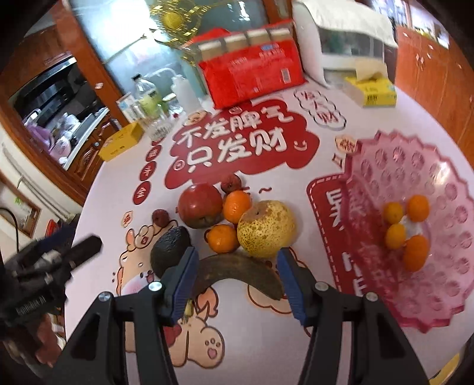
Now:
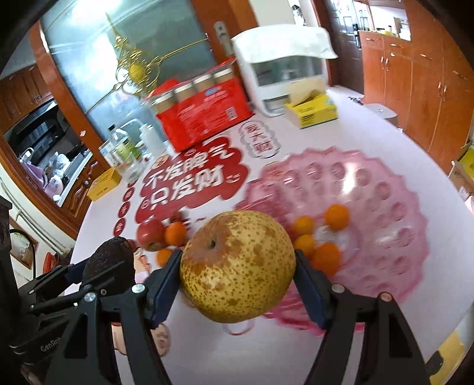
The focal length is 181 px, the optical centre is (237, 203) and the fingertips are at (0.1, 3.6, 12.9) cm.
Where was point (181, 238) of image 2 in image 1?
[245, 211]
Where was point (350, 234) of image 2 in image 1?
[424, 228]
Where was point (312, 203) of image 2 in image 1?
[394, 189]
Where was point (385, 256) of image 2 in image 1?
[451, 255]
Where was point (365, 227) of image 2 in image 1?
[434, 224]
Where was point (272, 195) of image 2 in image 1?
[366, 172]
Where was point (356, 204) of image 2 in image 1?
[430, 198]
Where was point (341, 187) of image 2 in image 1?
[418, 178]
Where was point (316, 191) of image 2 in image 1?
[398, 177]
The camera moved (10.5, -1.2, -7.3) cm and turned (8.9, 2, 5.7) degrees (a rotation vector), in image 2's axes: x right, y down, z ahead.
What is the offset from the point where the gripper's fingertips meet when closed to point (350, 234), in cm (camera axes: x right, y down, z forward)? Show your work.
Same point in image 1: (424, 228)
Lens distortion: too large to triangulate
Depth ~ 23.4 cm
Right of the camera ~ 17.2 cm
Down from the camera ~ 4.7 cm
Offset = (right, down, depth) - fingertips = (17.2, 4.7, 23.4) - (0.1, 3.6, 12.9) = (17.1, 1.1, 10.5) cm
Between the fingers? no
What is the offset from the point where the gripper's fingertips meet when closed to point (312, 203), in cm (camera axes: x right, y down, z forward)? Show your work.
Same point in image 1: (394, 189)
Lens distortion: too large to triangulate
Depth ~ 28.0 cm
Right of the camera ~ 12.3 cm
Down from the camera ~ -0.1 cm
Offset = (right, down, depth) - fingertips = (12.3, -0.1, 28.0) - (0.1, 3.6, 12.9) = (12.2, -3.7, 15.1) cm
Between the fingers? no
